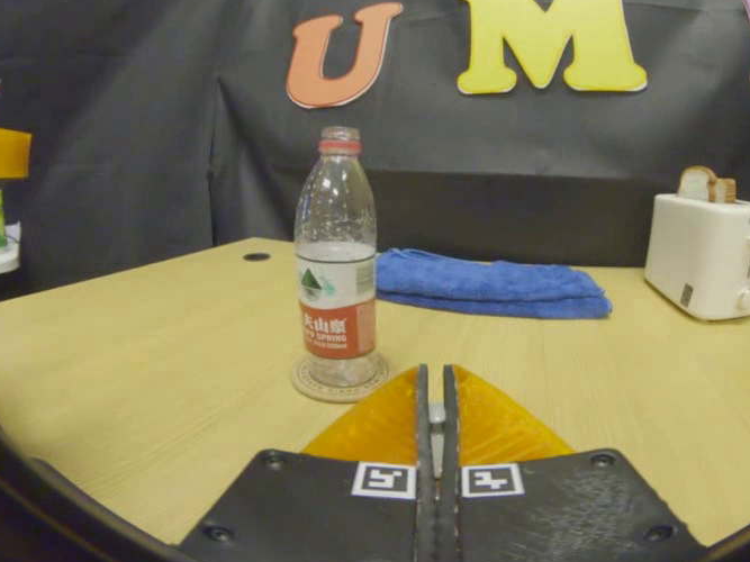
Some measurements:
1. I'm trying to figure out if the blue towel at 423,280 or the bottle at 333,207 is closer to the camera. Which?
The bottle.
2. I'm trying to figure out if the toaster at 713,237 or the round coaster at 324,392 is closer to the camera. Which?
The round coaster.
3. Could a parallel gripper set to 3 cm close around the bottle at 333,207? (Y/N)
N.
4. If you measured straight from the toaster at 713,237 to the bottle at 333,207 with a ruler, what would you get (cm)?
43.8 cm.
